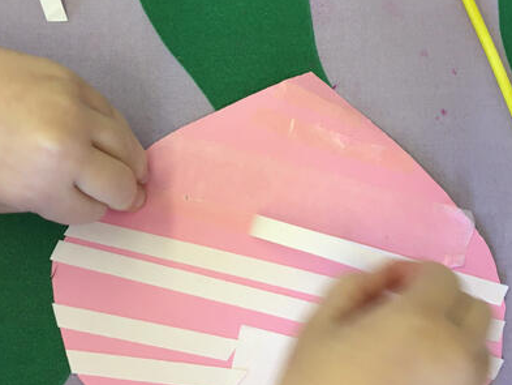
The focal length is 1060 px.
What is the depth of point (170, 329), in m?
0.45
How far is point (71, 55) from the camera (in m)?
0.47
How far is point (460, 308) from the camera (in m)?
0.37
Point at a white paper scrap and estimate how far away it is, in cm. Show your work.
Position in the image: (360, 255)
Edge pixels: (253, 226), (503, 294)
Apparent size = √((503 − 253)² + (294 − 226)²) = 259 px
Actual size ≈ 11.0 cm
Distance = focal length × actual size ÷ apparent size = 1060 × 11.0 ÷ 259 = 45.0 cm
